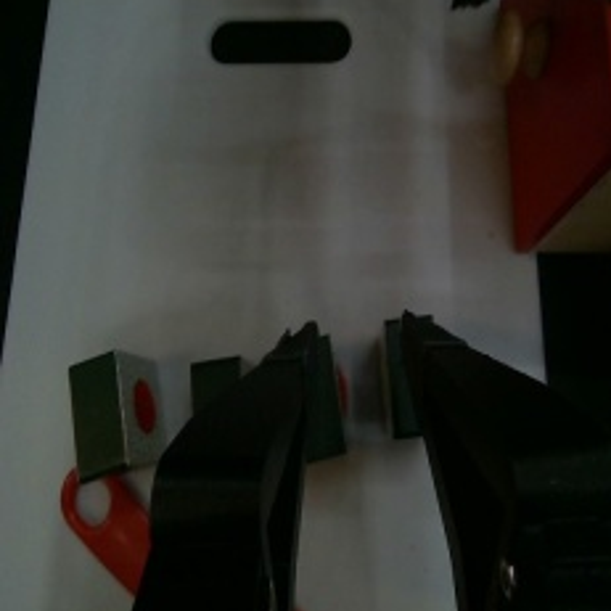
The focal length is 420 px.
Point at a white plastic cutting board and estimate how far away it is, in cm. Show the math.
Position in the image: (239, 218)
Opposite edges: (11, 304), (538, 304)
Span in pixels = 538 - 11 = 527 px
Physical span ~ 27.4 cm
Depth = focal length * physical span / span in pixels = 420 * 27.4 / 527 = 21.8 cm
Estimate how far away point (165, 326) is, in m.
0.212
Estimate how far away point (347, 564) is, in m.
0.191
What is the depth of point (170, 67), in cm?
24.0
